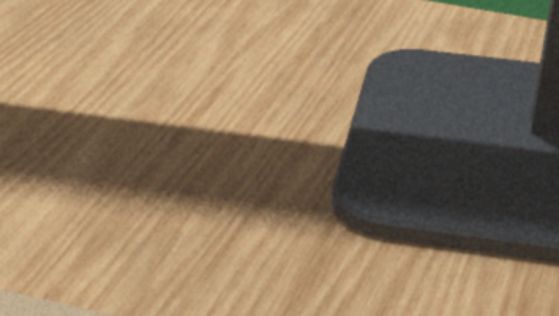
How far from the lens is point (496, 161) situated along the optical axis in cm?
57.2

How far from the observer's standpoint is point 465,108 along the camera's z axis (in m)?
0.61

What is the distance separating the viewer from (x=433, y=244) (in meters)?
0.53

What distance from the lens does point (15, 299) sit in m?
0.45

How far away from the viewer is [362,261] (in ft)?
1.70

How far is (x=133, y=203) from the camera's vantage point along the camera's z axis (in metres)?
0.55
